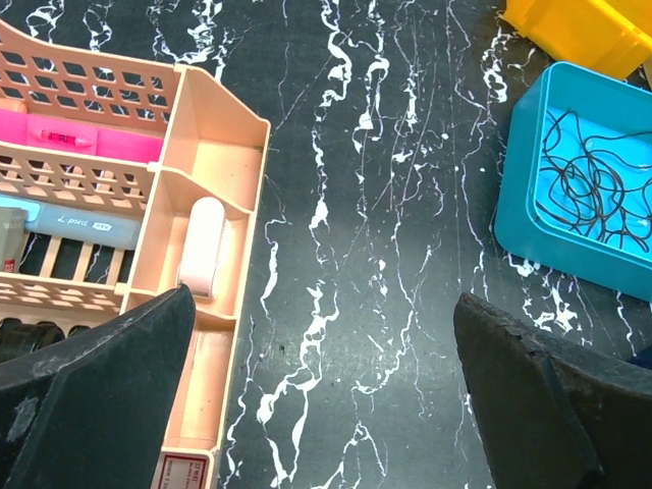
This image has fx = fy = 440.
Depth reading at point column 87, row 397? Roughly is fine. 9 centimetres
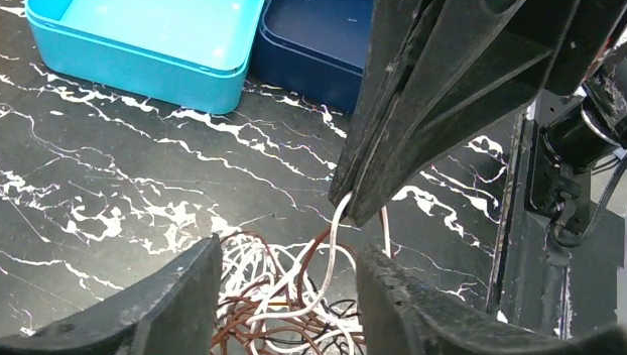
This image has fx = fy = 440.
Depth reading at the navy box at column 317, row 33? Roughly is fine. 49 centimetres
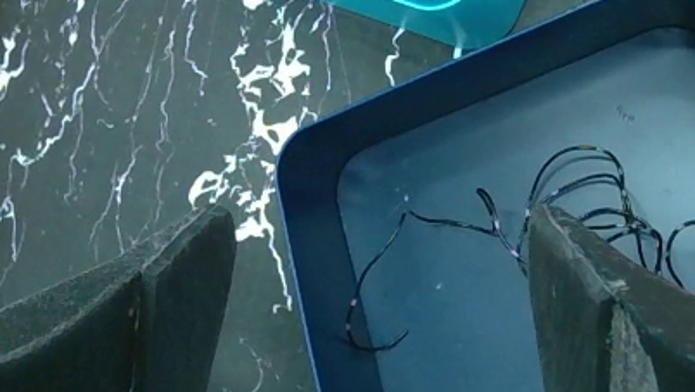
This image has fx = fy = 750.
Depth reading at point column 692, row 88? Roughly is fine. 29 centimetres
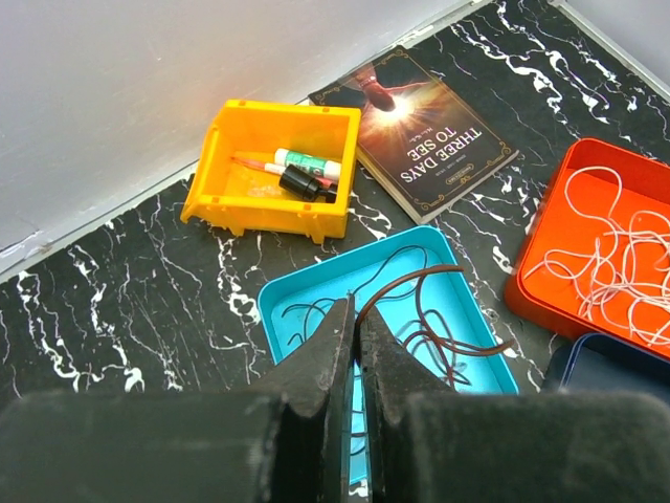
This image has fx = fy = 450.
Depth reading at point column 625, row 349? Roughly is fine. 37 centimetres
